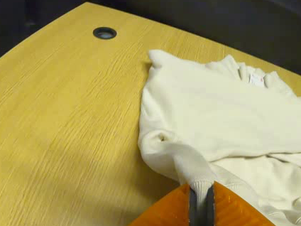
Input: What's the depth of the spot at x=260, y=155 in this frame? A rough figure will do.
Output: 0.29 m
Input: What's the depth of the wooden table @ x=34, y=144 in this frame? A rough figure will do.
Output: 0.26 m
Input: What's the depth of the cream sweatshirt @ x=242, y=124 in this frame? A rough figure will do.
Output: 0.32 m
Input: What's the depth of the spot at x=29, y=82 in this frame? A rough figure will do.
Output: 0.33 m
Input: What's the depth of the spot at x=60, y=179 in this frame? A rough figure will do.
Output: 0.24 m
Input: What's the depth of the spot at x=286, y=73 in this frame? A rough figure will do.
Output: 0.52 m
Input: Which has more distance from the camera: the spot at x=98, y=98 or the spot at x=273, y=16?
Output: The spot at x=273, y=16
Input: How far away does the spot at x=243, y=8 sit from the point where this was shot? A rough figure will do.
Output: 0.46 m
